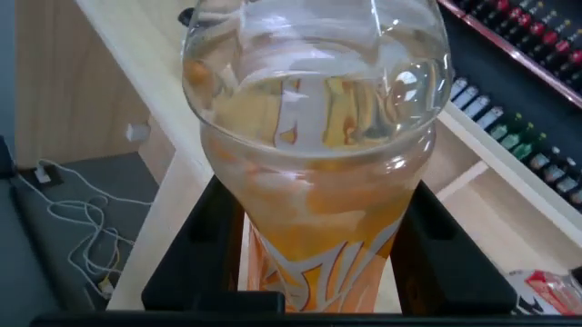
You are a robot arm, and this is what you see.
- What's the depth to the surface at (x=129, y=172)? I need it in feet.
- 4.8 ft
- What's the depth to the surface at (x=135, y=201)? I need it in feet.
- 4.5 ft
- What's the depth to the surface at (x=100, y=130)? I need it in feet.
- 4.2 ft
